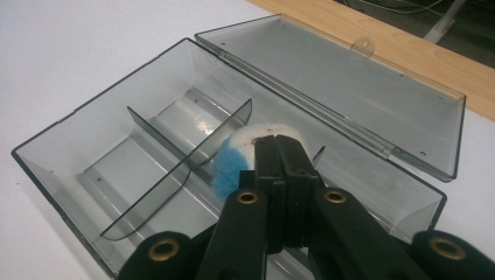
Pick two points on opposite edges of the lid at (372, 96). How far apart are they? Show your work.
True size ~ 21.5 cm
Opposite edges: (249, 22), (458, 148)
Apparent size = sqrt((458 - 249)**2 + (148 - 22)**2) = 244 px
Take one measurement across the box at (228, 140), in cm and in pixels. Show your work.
True size ~ 29.5 cm
Opposite edges: (20, 165), (463, 114)
Apparent size = sqrt((463 - 20)**2 + (165 - 114)**2) = 446 px
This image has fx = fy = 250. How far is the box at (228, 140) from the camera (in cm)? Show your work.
Distance from the camera = focal length * true size / apparent size = 250 * 29.5 / 446 = 16.5 cm
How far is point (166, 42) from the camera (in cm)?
25.2
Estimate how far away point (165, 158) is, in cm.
17.8
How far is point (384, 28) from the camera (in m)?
0.29
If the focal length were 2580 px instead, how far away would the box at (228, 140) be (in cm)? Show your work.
Distance from the camera = focal length * true size / apparent size = 2580 * 29.5 / 446 = 170.7 cm
